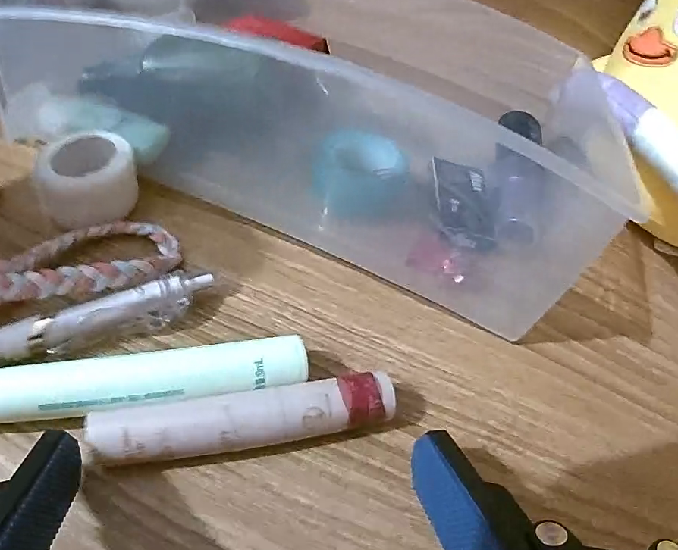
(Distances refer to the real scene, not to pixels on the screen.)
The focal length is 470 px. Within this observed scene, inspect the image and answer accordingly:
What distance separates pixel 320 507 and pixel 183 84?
13.6 cm

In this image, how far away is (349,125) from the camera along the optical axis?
0.131 metres

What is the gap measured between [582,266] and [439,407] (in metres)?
0.064

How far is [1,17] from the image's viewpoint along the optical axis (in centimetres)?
13.0

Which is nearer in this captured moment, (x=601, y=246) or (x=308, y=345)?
(x=601, y=246)

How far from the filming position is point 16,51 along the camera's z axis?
0.472ft

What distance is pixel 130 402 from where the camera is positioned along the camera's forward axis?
0.110 metres

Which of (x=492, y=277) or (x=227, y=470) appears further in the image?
(x=492, y=277)

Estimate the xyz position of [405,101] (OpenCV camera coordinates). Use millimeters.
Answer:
(19, -46, 118)

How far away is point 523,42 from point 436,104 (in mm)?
160

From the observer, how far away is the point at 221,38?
12.0 centimetres

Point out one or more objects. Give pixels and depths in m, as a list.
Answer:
- white pen (32,339): 0.116 m
- mint-green tube (123,380): 0.112 m

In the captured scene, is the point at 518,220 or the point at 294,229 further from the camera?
the point at 294,229

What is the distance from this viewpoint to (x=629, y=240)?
240 mm

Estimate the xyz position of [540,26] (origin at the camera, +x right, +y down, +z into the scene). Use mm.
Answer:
(163, -189, 299)

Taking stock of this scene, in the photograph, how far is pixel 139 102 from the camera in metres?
0.151

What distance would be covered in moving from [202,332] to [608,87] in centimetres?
22.1

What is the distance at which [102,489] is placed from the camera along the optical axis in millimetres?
103
